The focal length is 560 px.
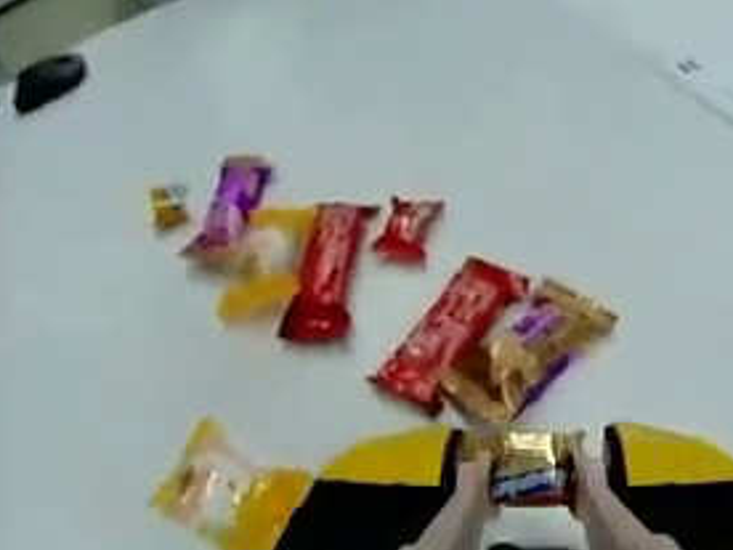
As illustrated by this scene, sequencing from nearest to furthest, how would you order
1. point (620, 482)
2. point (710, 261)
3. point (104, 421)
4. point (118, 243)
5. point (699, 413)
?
point (620, 482) → point (699, 413) → point (710, 261) → point (104, 421) → point (118, 243)

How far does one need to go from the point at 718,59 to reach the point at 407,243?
0.29m

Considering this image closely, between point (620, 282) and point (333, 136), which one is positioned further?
point (333, 136)

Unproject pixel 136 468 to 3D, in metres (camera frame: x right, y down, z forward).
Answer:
(-0.120, 0.099, 0.257)

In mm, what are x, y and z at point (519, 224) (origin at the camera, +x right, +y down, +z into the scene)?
(82, -27, 296)

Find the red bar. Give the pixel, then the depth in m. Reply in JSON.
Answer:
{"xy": [442, 330], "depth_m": 0.252}

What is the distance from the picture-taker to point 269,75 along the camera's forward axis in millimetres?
446

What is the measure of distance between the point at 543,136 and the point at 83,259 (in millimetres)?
321

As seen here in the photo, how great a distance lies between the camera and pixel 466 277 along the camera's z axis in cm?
26.7

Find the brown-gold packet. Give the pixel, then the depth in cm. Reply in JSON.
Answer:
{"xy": [529, 346], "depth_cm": 22.4}

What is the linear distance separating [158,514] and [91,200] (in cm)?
24.8

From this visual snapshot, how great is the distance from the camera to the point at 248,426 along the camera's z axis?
0.26m

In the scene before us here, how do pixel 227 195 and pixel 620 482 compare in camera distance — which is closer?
pixel 620 482

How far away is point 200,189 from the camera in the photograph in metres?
0.37

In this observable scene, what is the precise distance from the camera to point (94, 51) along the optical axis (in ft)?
1.91

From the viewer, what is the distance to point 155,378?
287 mm

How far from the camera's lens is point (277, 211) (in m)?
0.32

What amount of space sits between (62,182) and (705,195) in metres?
0.47

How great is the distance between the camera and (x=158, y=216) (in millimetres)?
354
